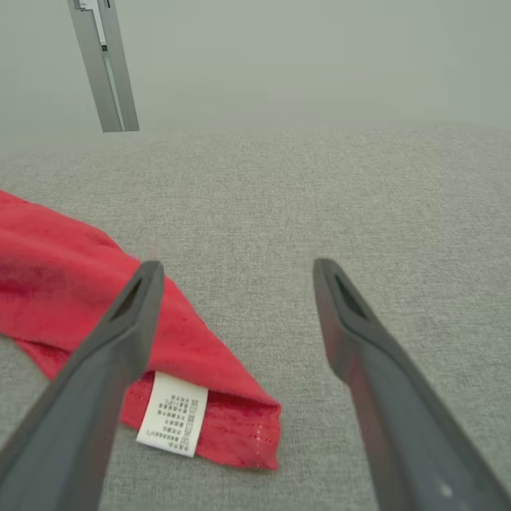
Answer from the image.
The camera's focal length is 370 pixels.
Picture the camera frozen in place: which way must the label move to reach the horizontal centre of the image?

right

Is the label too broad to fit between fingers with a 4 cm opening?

No

